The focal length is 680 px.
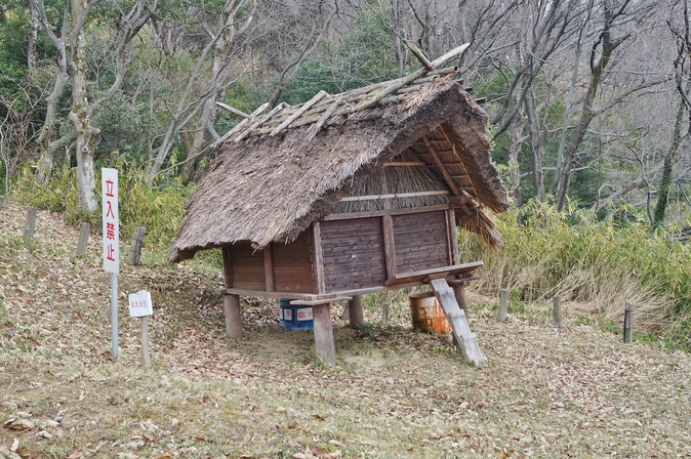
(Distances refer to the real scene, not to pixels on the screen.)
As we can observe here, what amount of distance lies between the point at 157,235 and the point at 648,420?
10.9 metres

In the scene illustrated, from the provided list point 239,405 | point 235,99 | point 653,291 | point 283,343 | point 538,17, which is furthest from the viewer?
point 235,99

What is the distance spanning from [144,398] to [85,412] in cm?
56

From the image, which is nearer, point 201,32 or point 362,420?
point 362,420

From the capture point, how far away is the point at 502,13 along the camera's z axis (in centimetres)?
1798

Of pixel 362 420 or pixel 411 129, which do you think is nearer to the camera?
pixel 362 420

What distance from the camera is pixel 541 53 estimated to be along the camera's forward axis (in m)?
19.7

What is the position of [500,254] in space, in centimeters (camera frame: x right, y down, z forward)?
(353, 57, 1544)

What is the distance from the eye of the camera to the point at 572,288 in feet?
48.4

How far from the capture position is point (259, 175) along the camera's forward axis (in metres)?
10.3

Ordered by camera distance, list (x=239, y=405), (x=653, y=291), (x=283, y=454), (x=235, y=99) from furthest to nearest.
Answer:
(x=235, y=99), (x=653, y=291), (x=239, y=405), (x=283, y=454)

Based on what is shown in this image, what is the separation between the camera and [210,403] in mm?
6117

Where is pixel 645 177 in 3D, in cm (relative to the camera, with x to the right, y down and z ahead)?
(883, -152, 2000)

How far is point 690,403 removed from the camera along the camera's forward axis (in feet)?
30.0

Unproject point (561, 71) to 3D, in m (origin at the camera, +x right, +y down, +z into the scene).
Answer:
(7.36, -5.40, 23.16)

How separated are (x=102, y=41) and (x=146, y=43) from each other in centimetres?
191

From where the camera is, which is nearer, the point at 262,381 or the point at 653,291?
the point at 262,381

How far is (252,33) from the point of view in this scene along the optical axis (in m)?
24.0

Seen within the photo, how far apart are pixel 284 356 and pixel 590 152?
18.5 m

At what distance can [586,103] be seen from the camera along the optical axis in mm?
19219

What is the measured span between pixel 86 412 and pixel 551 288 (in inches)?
456

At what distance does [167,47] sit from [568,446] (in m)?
20.7

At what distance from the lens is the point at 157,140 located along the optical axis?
71.9 ft
